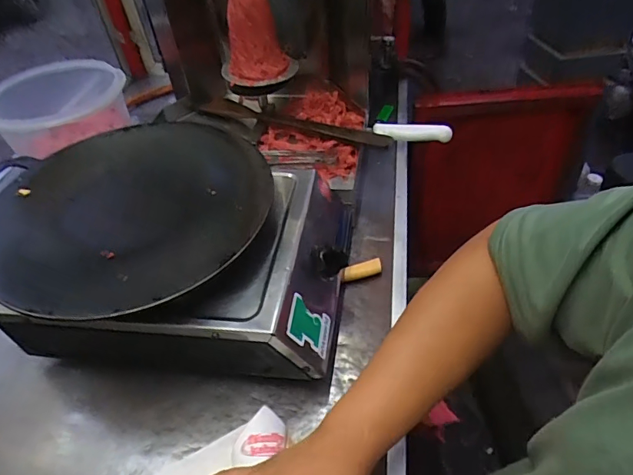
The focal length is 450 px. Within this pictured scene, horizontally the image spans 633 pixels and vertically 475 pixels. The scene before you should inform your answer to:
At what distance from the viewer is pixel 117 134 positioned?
65.4cm

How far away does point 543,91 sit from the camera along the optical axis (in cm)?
108.9

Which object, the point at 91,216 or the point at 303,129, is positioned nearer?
the point at 91,216

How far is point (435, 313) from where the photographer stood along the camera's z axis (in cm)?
42.5

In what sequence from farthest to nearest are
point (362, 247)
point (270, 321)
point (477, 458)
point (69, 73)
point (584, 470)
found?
point (477, 458)
point (69, 73)
point (362, 247)
point (270, 321)
point (584, 470)

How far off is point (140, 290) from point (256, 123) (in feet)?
1.705

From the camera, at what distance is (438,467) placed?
1.376 metres

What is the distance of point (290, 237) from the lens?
0.564 m

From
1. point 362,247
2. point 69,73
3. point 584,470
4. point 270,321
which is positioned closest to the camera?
point 584,470

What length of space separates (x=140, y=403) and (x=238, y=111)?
0.594 meters

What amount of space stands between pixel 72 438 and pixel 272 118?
0.603 meters

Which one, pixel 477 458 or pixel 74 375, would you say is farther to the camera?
pixel 477 458

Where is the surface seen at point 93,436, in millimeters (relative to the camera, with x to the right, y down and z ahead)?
(-251, 225, 520)

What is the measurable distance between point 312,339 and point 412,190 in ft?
3.660

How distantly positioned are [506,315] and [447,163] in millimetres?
1136

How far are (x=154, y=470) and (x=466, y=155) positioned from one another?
131.1 cm

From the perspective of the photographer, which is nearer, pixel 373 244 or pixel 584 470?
pixel 584 470

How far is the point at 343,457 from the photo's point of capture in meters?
0.378

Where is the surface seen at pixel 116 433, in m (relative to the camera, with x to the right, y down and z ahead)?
(-0.227, 0.222, 0.523)

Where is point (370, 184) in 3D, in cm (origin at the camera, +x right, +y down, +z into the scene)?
(10.3, -9.9, 85.0)

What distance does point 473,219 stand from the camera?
73.10 inches

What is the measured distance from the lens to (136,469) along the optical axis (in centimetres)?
49.3

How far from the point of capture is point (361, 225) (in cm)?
73.7
